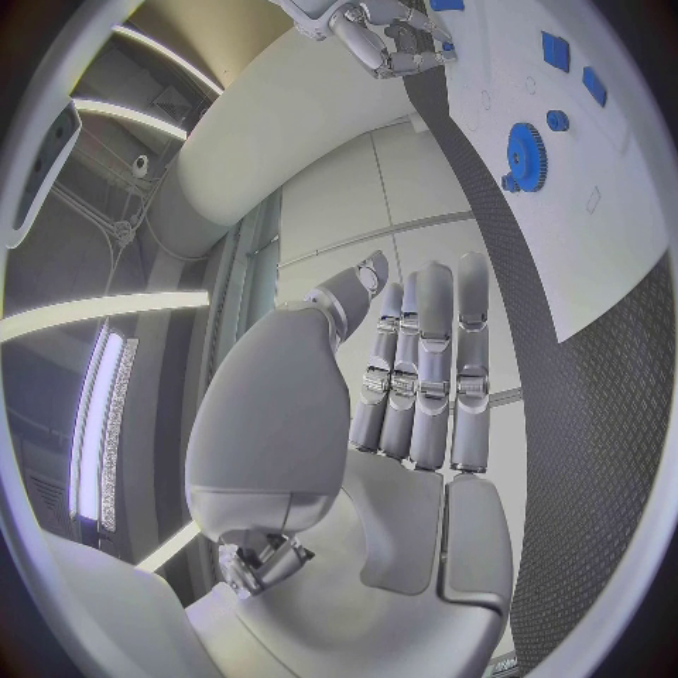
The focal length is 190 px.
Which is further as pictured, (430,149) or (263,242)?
(263,242)

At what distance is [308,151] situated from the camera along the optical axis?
1.153 metres

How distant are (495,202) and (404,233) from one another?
990 millimetres

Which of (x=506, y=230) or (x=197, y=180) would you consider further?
(x=197, y=180)

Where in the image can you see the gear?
[526, 149]

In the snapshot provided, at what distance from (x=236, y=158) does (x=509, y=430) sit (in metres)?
2.179

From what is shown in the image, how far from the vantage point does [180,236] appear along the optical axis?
4.607 feet

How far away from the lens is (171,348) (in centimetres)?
130.3

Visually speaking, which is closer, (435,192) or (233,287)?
(435,192)

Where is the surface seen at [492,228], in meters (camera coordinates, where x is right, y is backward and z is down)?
(0.266, -0.256, -0.161)

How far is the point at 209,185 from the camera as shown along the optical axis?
1152mm

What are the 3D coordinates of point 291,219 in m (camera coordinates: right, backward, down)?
(-0.441, -1.531, -0.861)

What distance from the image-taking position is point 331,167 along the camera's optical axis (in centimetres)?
149.5

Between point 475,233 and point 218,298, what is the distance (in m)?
2.051

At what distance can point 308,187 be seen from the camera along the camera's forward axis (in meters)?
1.545

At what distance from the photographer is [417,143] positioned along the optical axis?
1.210 meters

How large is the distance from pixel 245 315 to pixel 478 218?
71.30 inches

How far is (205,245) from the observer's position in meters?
1.614
